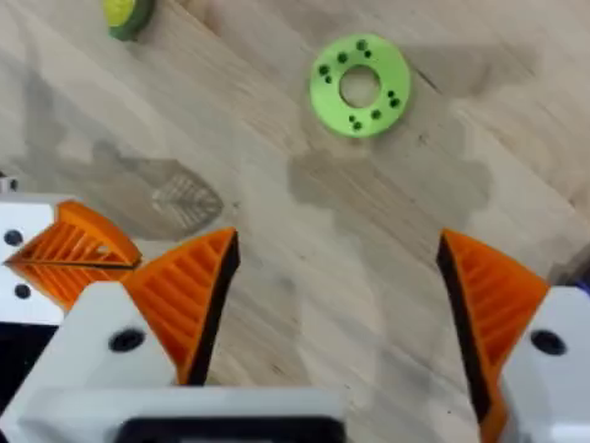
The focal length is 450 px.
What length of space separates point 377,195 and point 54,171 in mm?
328

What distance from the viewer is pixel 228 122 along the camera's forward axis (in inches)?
17.19

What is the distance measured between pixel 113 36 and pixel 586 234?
48.4cm

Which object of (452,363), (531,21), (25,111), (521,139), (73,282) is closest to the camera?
(73,282)

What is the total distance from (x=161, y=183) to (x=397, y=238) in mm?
245

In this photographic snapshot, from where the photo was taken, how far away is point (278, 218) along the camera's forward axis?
461 mm

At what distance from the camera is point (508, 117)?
404 mm

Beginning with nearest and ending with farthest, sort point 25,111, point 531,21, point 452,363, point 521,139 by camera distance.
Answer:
point 531,21, point 521,139, point 25,111, point 452,363

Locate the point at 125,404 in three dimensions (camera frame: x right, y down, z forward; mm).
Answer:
(-36, 39, 98)

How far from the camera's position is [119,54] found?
0.429 meters

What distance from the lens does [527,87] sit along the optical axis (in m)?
0.395

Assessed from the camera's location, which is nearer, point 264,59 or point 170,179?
point 264,59

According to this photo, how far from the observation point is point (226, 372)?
525 mm

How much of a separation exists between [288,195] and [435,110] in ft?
0.536

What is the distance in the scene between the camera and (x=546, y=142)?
1.335 ft

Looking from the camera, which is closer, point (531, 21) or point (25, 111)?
point (531, 21)

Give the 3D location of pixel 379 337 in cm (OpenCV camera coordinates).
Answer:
(9.3, 12.8, 49.0)

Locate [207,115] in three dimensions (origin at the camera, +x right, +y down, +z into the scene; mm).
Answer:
(-84, -102, 437)

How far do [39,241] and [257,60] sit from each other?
0.237 meters

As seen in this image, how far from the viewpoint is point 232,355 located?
51.7 cm

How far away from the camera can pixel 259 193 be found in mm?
455

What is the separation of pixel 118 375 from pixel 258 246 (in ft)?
1.195

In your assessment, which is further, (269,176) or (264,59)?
(269,176)
